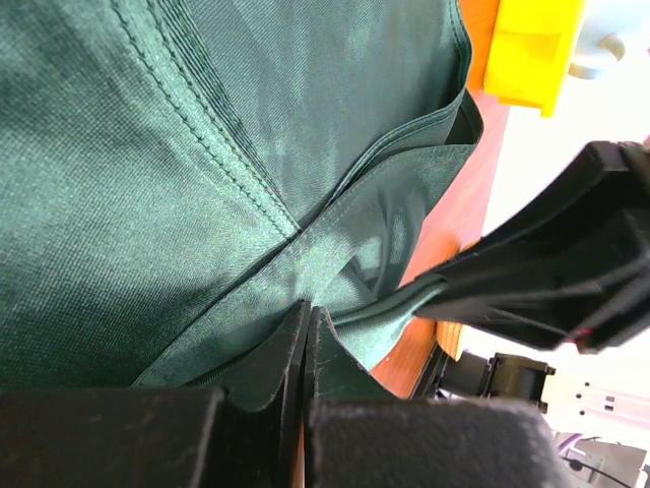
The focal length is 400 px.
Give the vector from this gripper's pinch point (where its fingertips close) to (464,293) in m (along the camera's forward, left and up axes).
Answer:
(0.061, -0.079, 0.000)

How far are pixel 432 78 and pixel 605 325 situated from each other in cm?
15.4

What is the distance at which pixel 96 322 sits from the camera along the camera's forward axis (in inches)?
3.01

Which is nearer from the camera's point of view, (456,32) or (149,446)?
(149,446)

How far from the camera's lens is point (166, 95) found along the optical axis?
7.2cm

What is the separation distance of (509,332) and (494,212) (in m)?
0.557

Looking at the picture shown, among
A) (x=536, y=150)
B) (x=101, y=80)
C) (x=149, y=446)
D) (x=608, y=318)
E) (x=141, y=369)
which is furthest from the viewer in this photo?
(x=536, y=150)

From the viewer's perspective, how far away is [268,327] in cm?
12.7

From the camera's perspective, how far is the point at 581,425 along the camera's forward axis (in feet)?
1.431

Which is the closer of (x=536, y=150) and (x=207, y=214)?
(x=207, y=214)

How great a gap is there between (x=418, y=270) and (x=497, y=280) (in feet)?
0.414

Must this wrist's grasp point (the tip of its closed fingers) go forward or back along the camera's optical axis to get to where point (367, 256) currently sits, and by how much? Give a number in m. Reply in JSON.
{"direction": "forward", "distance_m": 0.041}

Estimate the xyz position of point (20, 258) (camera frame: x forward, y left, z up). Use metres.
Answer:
(0.061, 0.049, -0.002)

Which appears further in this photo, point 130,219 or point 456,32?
point 456,32

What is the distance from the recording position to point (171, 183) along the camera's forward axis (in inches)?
3.22

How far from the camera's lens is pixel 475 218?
0.564m

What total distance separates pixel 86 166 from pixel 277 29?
0.199ft

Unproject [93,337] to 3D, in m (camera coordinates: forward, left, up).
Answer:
(0.077, 0.046, -0.018)

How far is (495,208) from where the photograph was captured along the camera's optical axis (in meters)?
0.722

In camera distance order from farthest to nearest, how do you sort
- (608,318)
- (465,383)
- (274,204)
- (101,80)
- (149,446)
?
(465,383) → (608,318) → (274,204) → (101,80) → (149,446)

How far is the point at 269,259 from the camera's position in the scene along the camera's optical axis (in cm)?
12.1

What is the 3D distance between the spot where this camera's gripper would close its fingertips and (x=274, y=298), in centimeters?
2.6

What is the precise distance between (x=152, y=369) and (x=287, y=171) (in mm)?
66

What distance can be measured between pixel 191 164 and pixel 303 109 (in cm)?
4.9

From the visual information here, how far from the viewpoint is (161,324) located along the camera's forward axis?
0.090 metres

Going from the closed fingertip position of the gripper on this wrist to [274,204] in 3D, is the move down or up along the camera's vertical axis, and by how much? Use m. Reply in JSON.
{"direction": "up", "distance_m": 0.037}

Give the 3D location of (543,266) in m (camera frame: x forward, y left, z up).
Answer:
(0.184, -0.100, -0.009)
